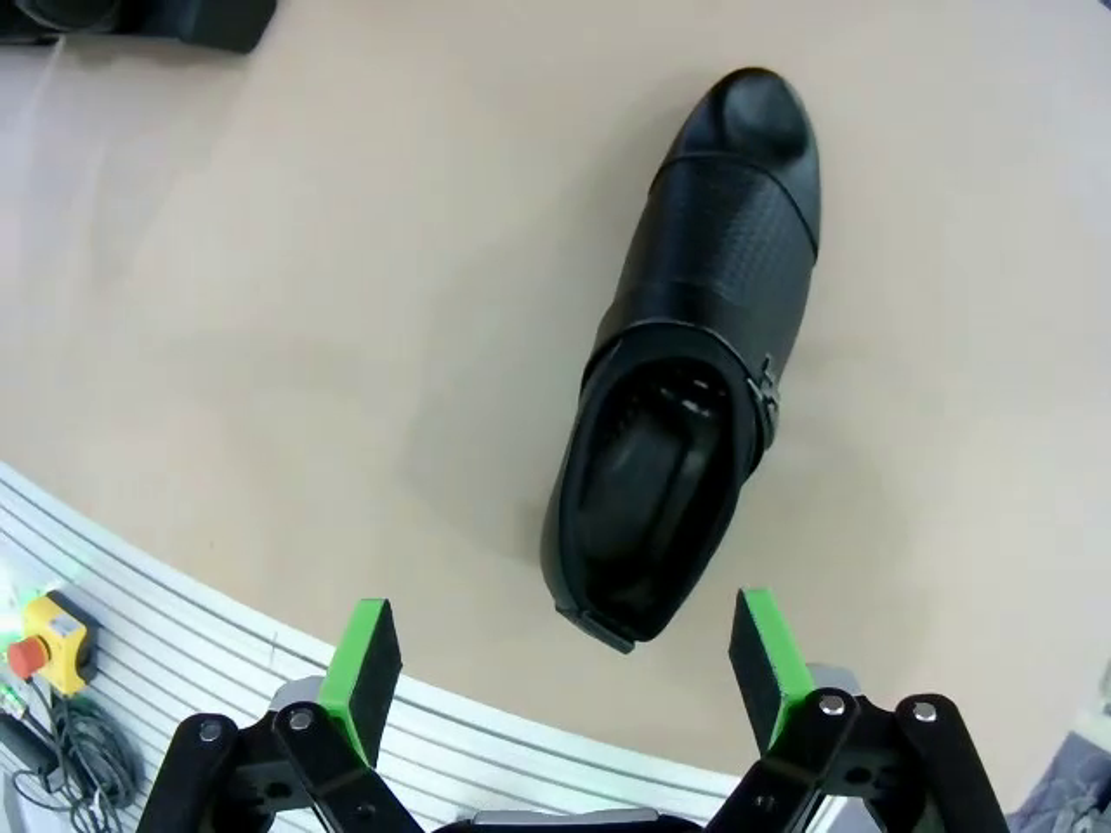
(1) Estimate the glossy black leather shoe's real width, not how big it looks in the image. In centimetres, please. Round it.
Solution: 7
